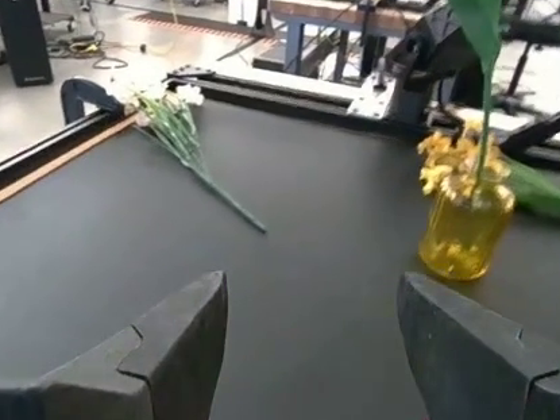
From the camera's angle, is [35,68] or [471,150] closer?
[471,150]

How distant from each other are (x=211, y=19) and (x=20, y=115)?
276.9 cm

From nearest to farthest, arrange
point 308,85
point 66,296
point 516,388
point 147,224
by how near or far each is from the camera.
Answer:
point 516,388 < point 66,296 < point 147,224 < point 308,85

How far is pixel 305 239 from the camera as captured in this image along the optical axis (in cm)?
41.1

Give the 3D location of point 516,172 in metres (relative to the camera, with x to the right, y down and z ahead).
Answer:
(0.264, -0.042, 0.488)

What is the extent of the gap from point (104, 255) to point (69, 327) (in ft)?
0.261

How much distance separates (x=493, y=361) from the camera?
66mm

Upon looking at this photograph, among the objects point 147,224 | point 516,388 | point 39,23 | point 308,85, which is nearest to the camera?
point 516,388

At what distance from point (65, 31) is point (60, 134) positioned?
4.307m

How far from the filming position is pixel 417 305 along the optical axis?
92 millimetres

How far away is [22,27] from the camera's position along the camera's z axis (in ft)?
9.677

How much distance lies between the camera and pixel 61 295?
33.4cm

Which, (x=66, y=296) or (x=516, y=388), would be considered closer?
(x=516, y=388)

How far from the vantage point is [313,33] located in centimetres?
184.8

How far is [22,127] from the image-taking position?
2558mm

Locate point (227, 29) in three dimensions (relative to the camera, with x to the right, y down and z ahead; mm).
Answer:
(-565, -1932, 4705)

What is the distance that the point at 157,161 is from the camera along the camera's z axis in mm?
516

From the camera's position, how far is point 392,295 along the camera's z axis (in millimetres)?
358

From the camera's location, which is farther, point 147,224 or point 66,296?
point 147,224

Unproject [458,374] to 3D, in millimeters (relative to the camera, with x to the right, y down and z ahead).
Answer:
(31, 29, 76)

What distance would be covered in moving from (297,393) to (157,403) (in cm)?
23.8

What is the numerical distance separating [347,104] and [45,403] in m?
0.669

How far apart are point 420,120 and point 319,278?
340 millimetres
